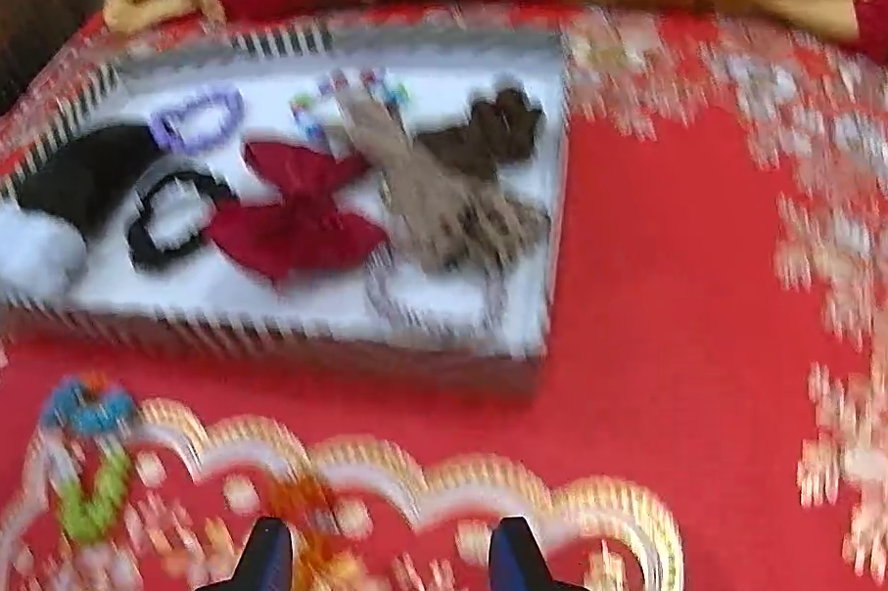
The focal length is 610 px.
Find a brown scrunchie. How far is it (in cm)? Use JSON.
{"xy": [497, 136], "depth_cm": 26.8}
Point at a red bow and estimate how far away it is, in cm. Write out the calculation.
Location: (296, 233)
Edges: (228, 204), (385, 232)
Span in pixels = √((385 − 228)² + (232 − 204)²) = 159 px
Actual span ≈ 7.0 cm
Distance from the camera = focal length × actual span / span in pixels = 610 × 7.0 / 159 = 26.9 cm
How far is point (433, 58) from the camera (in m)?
0.328
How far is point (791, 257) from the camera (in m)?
0.231
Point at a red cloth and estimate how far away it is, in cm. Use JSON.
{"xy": [807, 419], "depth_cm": 19.3}
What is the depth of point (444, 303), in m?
0.247
